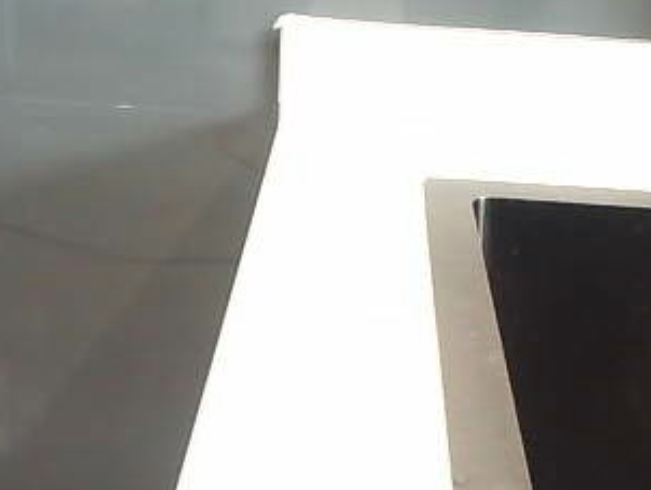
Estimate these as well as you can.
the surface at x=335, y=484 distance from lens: 11.4 inches
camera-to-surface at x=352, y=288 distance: 15.8 inches
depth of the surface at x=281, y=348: 14.0 inches
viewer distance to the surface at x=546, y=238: 19.3 inches
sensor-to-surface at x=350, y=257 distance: 16.8 inches
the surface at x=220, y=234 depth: 26.1 inches
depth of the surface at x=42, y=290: 26.8 inches
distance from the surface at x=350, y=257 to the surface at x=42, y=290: 12.8 inches
